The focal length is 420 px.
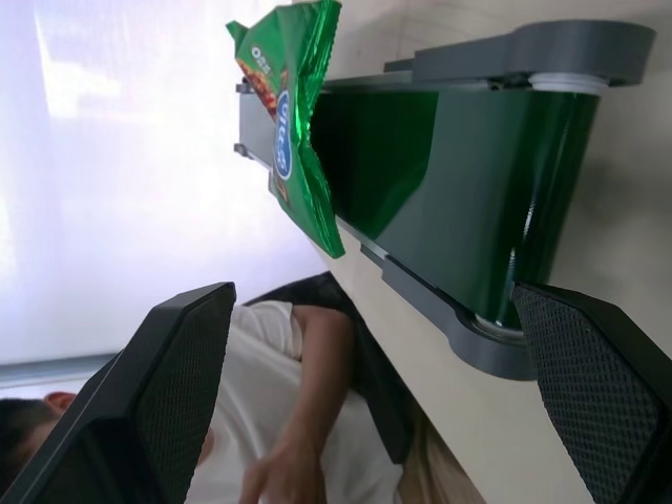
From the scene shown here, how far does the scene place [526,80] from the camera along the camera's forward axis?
0.120 m

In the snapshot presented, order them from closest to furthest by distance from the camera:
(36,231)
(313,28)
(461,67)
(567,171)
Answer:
1. (567,171)
2. (461,67)
3. (313,28)
4. (36,231)

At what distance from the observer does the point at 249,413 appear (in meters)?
0.653

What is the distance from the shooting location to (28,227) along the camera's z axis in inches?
33.44

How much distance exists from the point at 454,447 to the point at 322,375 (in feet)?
1.162

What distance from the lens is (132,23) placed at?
30.96 inches

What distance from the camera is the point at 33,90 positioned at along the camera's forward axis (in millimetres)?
769

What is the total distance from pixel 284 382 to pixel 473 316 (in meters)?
0.606

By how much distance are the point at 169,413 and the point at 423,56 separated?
16.0 cm

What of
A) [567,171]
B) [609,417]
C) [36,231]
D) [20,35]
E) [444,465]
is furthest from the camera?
[36,231]

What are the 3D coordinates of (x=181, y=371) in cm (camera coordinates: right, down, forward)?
(-2.6, 2.0, 7.1)

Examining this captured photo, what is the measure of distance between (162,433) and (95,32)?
0.947 meters

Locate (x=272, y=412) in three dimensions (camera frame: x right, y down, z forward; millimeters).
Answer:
(-102, 252, 669)

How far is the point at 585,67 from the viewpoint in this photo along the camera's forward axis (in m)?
0.106

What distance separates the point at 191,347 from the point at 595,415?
7.2cm

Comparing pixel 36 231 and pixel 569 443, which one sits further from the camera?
pixel 36 231

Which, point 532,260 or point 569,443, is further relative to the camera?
point 532,260

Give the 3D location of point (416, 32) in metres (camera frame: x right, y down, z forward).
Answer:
(0.060, -0.167, 0.304)

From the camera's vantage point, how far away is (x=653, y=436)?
59 mm

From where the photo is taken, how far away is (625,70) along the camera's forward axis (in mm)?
108

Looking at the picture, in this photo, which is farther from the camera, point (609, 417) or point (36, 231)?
point (36, 231)

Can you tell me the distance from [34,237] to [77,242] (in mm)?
80

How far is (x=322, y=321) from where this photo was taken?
0.710m
